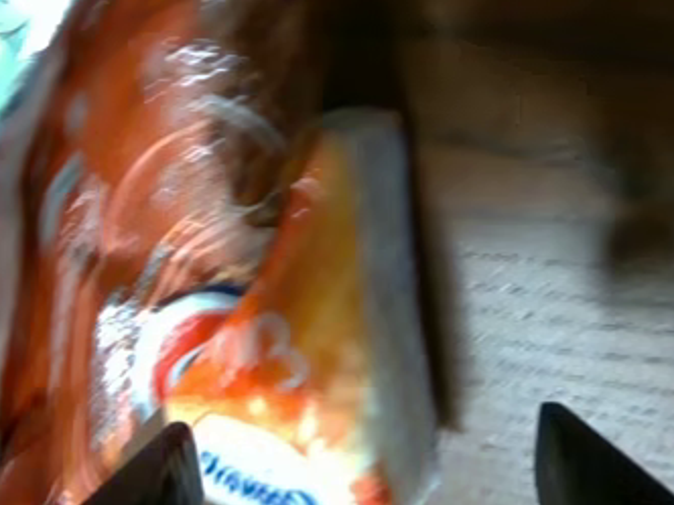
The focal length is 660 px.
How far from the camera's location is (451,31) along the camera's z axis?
0.342 feet

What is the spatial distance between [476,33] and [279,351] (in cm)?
5.8

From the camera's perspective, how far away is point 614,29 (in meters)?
0.094

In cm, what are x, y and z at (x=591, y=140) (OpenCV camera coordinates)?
(4.0, -1.7, 10.1)

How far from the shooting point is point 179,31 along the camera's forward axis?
0.281ft

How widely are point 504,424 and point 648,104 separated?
6.6 cm

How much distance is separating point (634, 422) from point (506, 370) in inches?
0.93

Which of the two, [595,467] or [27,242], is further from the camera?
[27,242]

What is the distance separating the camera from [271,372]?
99 millimetres

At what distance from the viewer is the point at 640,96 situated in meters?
0.096

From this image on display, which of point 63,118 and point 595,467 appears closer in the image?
point 595,467

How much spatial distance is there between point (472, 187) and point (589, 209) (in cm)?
2.0

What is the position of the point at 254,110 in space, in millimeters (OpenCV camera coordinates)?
(-11, -19, 89)

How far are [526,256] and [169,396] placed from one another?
6.4 cm

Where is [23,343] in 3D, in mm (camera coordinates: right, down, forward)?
(-57, 17, 122)

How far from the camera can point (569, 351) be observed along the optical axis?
117mm

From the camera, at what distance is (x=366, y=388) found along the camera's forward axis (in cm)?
10.3

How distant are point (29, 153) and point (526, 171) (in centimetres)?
8.1

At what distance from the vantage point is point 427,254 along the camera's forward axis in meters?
0.122

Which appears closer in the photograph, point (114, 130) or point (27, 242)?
point (114, 130)

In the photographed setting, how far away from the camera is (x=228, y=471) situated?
11.5 cm
